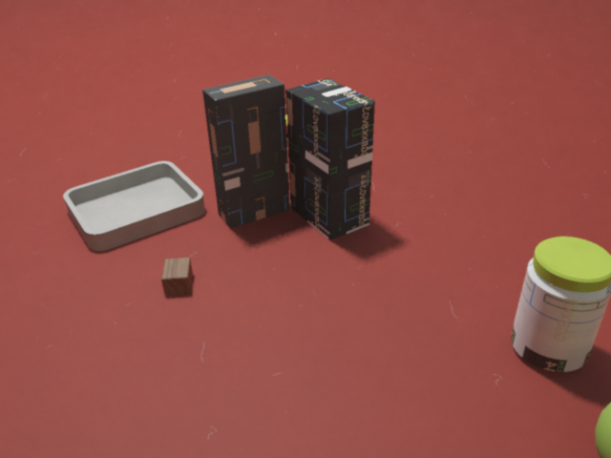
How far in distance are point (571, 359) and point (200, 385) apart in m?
0.34

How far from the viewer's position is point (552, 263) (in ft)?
1.67

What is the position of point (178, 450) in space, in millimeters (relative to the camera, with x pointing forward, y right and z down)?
(490, -108, 188)

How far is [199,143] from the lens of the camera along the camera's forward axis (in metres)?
0.98

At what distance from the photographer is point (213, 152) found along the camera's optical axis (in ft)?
2.38

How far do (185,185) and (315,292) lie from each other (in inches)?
11.16

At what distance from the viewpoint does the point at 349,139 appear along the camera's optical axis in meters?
0.67

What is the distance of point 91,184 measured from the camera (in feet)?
2.68

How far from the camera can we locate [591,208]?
783 millimetres

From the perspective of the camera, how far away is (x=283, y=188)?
77.3 centimetres

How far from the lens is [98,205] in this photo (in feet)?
2.67

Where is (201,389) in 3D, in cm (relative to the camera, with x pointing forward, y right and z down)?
(54.3, -9.8, 15.1)

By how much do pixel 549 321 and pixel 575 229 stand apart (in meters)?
0.27

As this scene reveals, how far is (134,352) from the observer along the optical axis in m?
0.58

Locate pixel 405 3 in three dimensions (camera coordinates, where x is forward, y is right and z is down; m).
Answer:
(1.691, 0.285, -0.648)

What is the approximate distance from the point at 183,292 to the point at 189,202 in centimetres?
15.7

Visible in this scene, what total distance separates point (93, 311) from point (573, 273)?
0.48 metres
